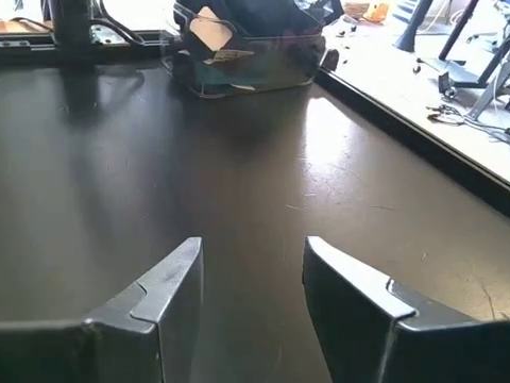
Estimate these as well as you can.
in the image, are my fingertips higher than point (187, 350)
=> Yes.
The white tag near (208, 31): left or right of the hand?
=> Left.
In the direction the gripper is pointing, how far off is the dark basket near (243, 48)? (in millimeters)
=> 408 mm.
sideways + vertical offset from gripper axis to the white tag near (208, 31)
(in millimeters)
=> Left: 30 mm; up: 93 mm.
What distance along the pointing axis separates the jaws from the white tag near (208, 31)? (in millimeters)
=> 390 mm.
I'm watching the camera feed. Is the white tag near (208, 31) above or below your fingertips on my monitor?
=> Above.
